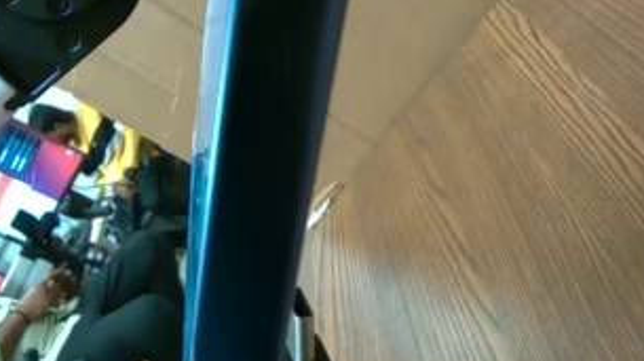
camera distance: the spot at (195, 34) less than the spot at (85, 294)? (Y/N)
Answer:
Y
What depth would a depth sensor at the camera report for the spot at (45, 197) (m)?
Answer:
2.91 m
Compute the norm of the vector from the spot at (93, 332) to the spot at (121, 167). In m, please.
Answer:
1.85 m
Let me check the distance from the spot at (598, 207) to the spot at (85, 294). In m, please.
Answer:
1.91 m
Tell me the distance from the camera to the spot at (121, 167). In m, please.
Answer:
3.54 m
